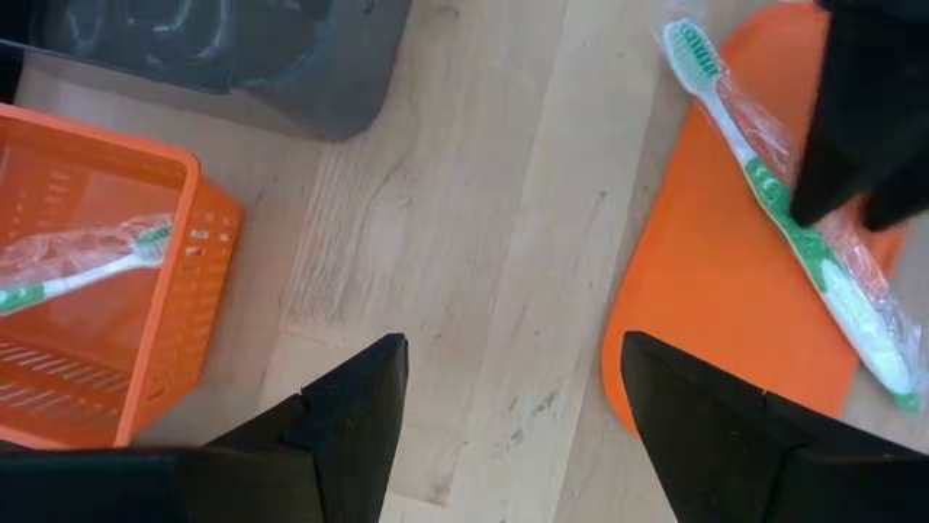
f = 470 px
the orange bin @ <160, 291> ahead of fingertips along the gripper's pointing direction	0.048 meters
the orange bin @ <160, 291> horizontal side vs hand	Left
